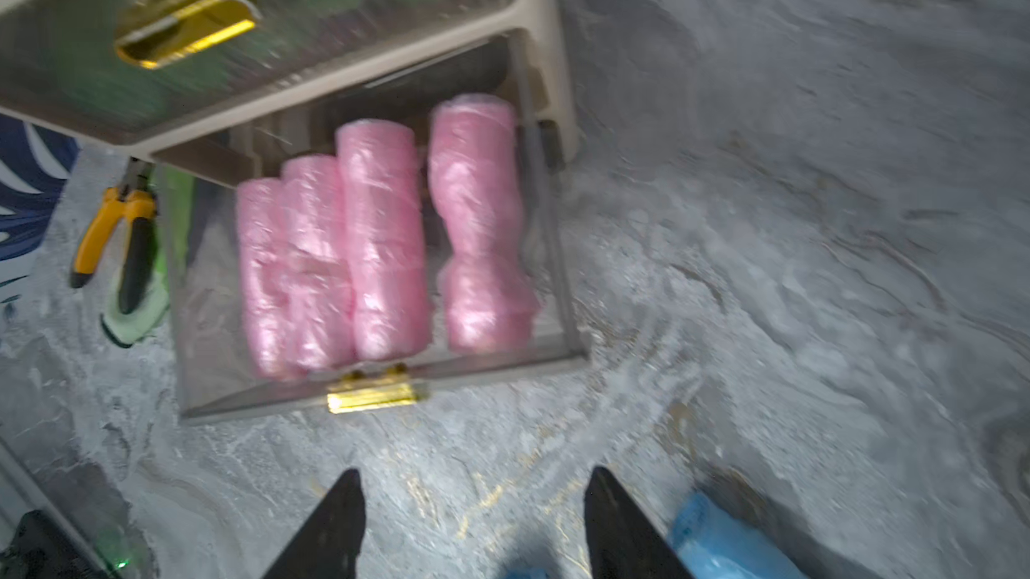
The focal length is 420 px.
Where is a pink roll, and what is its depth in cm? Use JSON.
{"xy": [378, 155], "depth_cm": 19.4}
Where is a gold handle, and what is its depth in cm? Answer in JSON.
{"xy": [202, 11], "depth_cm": 11.6}
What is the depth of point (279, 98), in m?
0.169
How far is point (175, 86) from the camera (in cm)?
16.0
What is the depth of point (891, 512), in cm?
22.1
